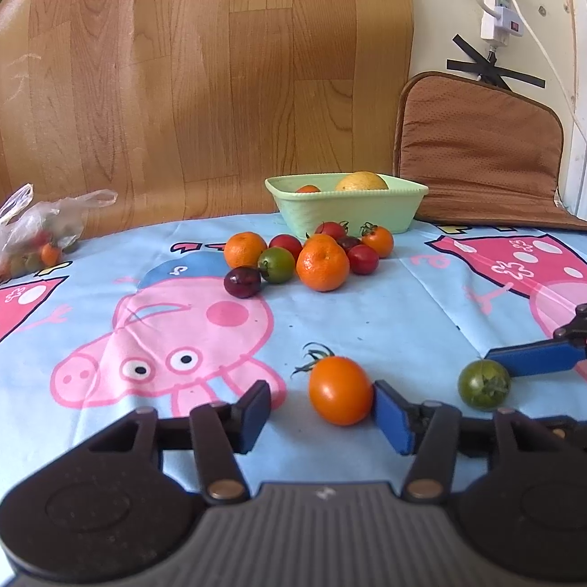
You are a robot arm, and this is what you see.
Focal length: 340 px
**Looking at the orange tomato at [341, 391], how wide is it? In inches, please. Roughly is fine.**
1 inch wide.

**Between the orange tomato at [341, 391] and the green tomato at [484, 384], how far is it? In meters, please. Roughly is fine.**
Estimated: 0.07 meters.

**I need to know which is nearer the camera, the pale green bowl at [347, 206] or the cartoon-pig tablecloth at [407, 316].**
The cartoon-pig tablecloth, by the look of it.

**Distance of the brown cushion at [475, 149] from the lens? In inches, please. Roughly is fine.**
Depth: 19 inches.

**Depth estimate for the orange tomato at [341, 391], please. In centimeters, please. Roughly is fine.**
Looks like 14 centimeters.

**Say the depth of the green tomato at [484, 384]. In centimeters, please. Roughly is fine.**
I'd say 15 centimeters.

